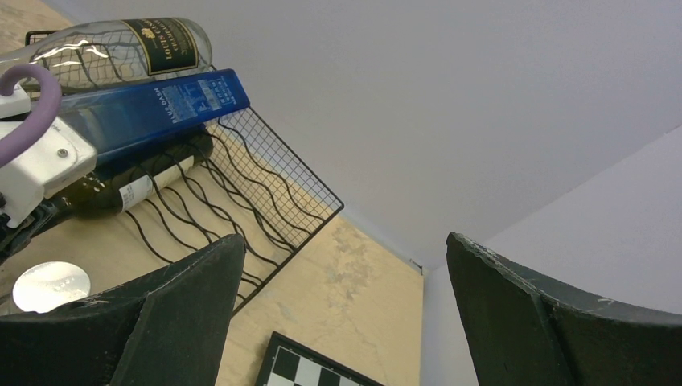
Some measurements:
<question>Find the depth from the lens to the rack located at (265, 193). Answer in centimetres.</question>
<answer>Somewhere near 64.7 cm.</answer>
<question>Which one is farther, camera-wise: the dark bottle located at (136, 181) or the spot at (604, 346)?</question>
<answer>Probably the dark bottle located at (136, 181).</answer>
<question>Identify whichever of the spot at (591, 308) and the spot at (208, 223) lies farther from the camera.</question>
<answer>I'd go with the spot at (208, 223).</answer>
